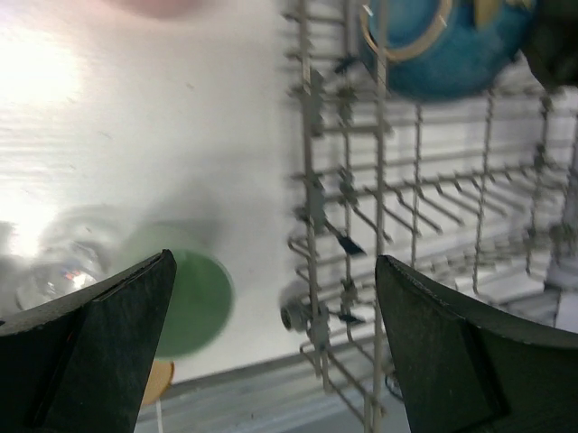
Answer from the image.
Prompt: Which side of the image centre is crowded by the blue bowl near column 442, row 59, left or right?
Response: Right.

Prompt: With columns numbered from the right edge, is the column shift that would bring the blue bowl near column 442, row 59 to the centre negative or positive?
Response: Positive.

